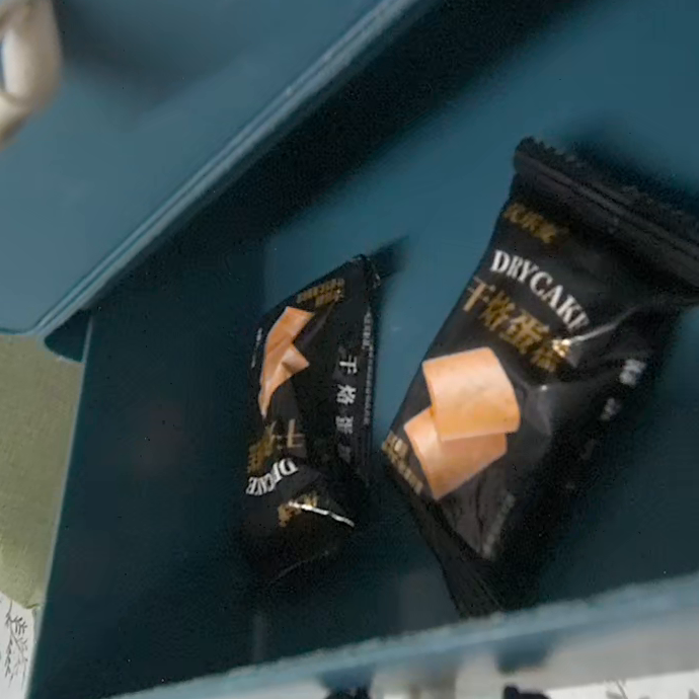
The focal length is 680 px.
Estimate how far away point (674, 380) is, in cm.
12.1
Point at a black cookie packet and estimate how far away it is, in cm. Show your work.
Location: (594, 268)
Opposite edges: (443, 568), (639, 188)
Size in the image = √((639 − 443)² + (568 − 188)²) = 428 px
Physical size ≈ 7.9 cm
Distance = focal length × physical size ÷ size in the image = 680 × 7.9 ÷ 428 = 12.6 cm
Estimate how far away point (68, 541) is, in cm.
16.3
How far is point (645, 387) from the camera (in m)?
0.126
